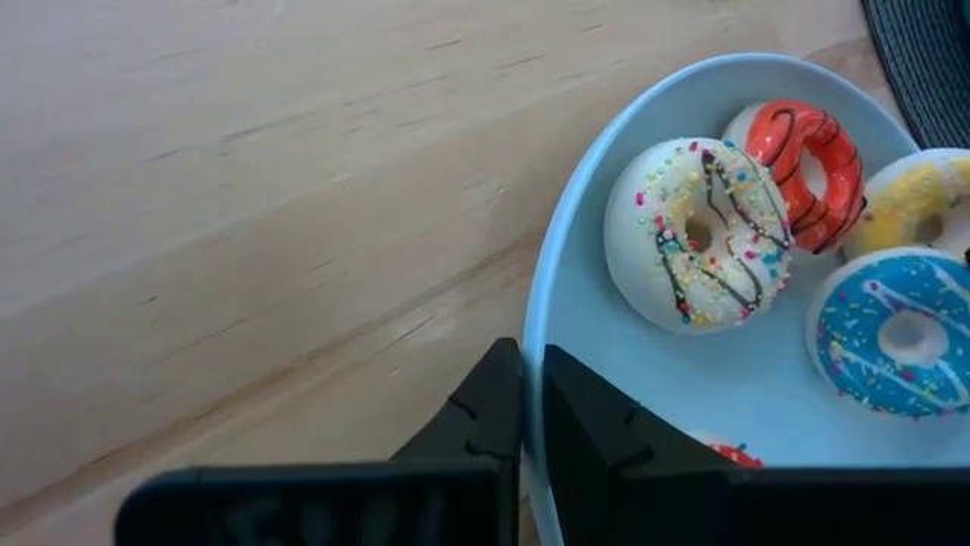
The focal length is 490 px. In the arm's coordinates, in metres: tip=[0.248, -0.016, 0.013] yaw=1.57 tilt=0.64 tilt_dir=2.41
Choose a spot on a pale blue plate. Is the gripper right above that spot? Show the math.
Pale blue plate: at (732, 384)
Spot straight below the gripper: (507, 360)
Error right in the image ≈ 0.065 m
Error up in the image ≈ -0.008 m
Image right, in the arm's axes = (cos(yaw), sin(yaw)) = (cos(1.57), sin(1.57)) = (0.001, 1.000)
Image up, in the arm's axes = (-sin(yaw), cos(yaw)) = (-1.000, 0.001)
Move = error right · image right + error up · image up = 0.065 · (0.001, 1.000) + (-0.008) · (-1.000, 0.001) = (0.008, 0.065) m
Goal = tip + move = (0.248, -0.016) + (0.008, 0.065) = (0.256, 0.049) m
Length of the move = √(0.008² + 0.065²) = 0.065 m
Lined up (within 0.02 m)? 0.065 ≥ 0.02, so no
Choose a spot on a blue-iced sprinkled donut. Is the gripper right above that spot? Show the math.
Blue-iced sprinkled donut: at (887, 328)
Spot straight below the gripper: (507, 360)
Error right in the image ≈ 0.100 m
Error up in the image ≈ 0.007 m
Image right, in the arm's axes = (cos(yaw), sin(yaw)) = (cos(1.57), sin(1.57)) = (0.001, 1.000)
Image up, in the arm's axes = (-sin(yaw), cos(yaw)) = (-1.000, 0.001)
Move = error right · image right + error up · image up = 0.100 · (0.001, 1.000) + 0.007 · (-1.000, 0.001) = (-0.007, 0.100) m
Goal = tip + move = (0.248, -0.016) + (-0.007, 0.100) = (0.241, 0.084) m
Length of the move = √((-0.007)² + 0.100²) = 0.100 m
Lined up (within 0.02 m)? 0.100 ≥ 0.02, so no
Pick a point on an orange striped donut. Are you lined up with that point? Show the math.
Orange striped donut: at (779, 128)
Spot straight below the gripper: (507, 360)
Error right in the image ≈ 0.066 m
Error up in the image ≈ 0.060 m
Image right, in the arm's axes = (cos(yaw), sin(yaw)) = (cos(1.57), sin(1.57)) = (0.001, 1.000)
Image up, in the arm's axes = (-sin(yaw), cos(yaw)) = (-1.000, 0.001)
Move = error right · image right + error up · image up = 0.066 · (0.001, 1.000) + 0.060 · (-1.000, 0.001) = (-0.060, 0.066) m
Goal = tip + move = (0.248, -0.016) + (-0.060, 0.066) = (0.188, 0.050) m
Length of the move = √((-0.060)² + 0.066²) = 0.089 m
Lined up (within 0.02 m)? 0.089 ≥ 0.02, so no
